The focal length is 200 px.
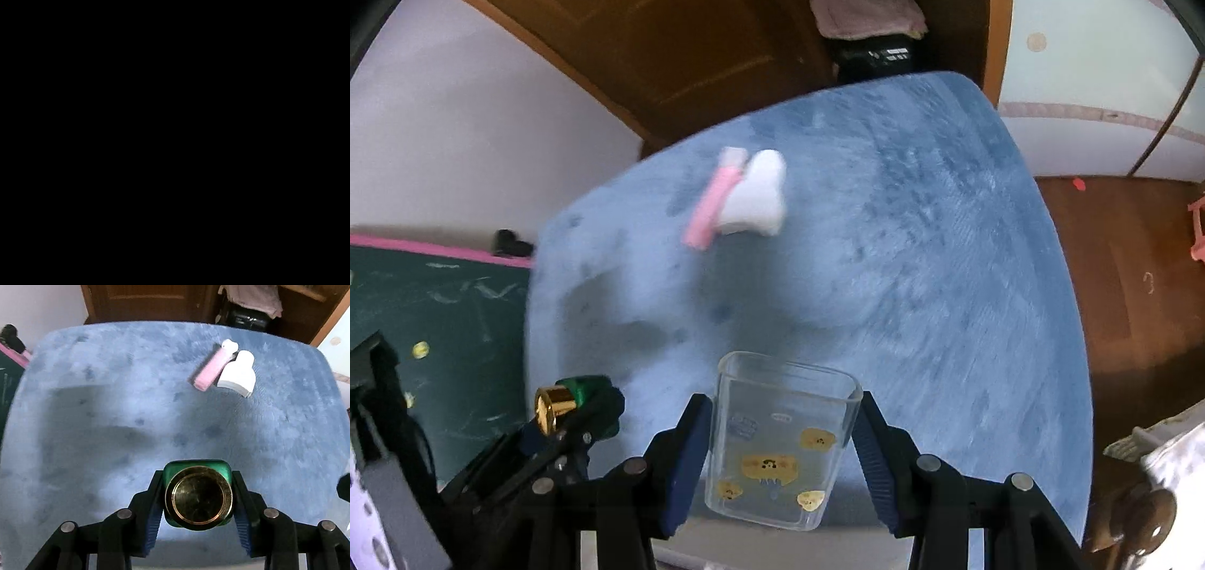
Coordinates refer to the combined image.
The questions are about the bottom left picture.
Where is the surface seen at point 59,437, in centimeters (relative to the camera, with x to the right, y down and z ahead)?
(-16.9, 1.5, 25.0)

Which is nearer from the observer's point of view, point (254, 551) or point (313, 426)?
point (254, 551)

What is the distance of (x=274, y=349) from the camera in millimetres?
319

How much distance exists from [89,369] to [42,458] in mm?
159

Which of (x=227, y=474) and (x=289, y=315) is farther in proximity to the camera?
(x=289, y=315)

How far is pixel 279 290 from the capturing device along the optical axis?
69.5 centimetres

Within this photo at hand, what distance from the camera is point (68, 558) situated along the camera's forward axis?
0.167ft

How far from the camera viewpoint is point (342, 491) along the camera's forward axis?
3.40 inches

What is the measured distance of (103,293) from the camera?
3.318 feet

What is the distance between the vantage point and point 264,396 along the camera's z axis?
280 mm

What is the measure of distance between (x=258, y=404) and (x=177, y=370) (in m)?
0.13

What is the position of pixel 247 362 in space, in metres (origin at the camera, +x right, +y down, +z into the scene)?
(0.113, -0.104, 0.283)

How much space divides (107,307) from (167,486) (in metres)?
1.43

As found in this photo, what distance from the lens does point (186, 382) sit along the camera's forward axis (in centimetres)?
28.5

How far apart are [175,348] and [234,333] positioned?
0.12 meters

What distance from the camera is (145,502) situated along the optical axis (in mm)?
86

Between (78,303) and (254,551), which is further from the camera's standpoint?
(78,303)
